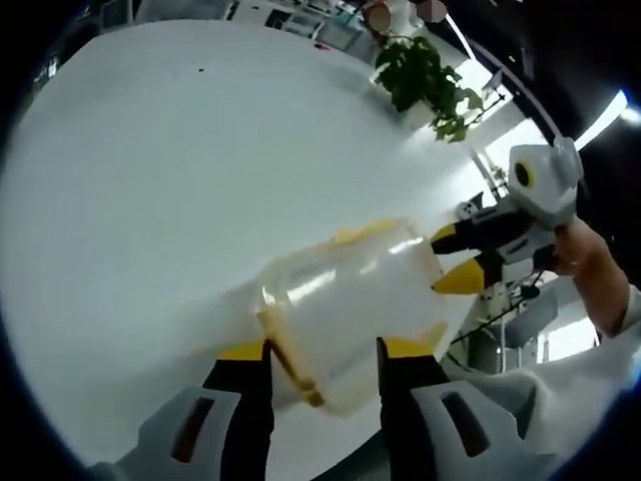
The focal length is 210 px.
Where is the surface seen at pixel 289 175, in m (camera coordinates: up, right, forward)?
(0.078, -0.043, 0.242)

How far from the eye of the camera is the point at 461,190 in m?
0.643

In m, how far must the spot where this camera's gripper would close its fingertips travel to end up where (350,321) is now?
0.073

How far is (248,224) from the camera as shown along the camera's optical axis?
7.53 inches

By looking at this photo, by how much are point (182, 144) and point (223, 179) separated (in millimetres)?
72

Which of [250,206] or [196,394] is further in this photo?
[250,206]

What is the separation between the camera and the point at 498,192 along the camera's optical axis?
89.43 inches

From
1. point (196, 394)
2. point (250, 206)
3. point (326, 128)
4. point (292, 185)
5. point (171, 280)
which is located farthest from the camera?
point (326, 128)

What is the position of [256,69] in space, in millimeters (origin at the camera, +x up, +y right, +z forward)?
(352, -142, 313)

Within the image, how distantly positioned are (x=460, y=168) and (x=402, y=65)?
59.6cm

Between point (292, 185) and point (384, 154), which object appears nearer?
point (292, 185)

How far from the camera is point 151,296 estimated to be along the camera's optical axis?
0.120 metres

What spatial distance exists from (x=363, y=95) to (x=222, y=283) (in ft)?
2.035

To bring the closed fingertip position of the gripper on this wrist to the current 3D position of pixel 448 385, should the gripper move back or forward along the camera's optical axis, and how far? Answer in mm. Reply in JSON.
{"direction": "back", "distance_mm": 71}

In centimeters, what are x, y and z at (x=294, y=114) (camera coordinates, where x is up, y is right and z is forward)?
(20.6, -5.1, 30.1)

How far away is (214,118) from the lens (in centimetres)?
21.5

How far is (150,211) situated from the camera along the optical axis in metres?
0.141

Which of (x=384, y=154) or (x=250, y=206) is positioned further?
(x=384, y=154)

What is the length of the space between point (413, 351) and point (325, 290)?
4.36 inches

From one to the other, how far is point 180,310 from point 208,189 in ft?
0.377

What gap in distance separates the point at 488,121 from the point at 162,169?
5.768m

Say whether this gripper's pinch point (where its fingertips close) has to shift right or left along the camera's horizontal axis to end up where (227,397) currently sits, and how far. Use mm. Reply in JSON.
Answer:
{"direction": "left", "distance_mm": 30}

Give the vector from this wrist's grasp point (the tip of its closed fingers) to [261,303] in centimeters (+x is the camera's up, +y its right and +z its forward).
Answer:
(-0.1, -5.1, 4.4)

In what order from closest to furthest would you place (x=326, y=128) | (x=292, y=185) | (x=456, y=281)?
(x=456, y=281) → (x=292, y=185) → (x=326, y=128)

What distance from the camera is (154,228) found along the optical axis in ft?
0.457

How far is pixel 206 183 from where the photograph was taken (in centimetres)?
18.2

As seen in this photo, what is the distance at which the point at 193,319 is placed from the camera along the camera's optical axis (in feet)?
0.440
